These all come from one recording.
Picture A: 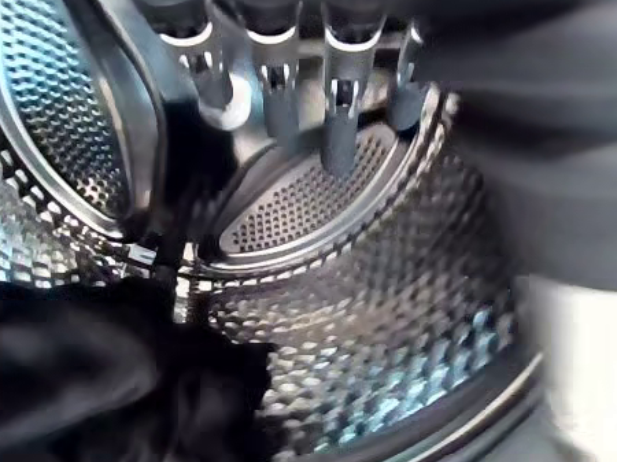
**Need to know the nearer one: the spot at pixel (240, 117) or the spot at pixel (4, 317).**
spot at pixel (4, 317)

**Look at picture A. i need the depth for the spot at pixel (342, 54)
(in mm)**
105

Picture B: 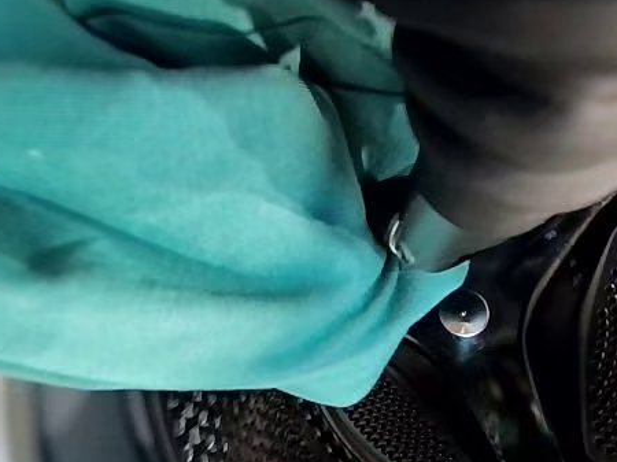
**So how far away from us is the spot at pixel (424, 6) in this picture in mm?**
67

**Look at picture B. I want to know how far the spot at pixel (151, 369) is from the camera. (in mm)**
84

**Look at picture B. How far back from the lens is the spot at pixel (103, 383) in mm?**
84

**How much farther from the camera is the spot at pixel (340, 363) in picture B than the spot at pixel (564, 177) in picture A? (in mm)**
43

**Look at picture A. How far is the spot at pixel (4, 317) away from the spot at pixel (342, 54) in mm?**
98

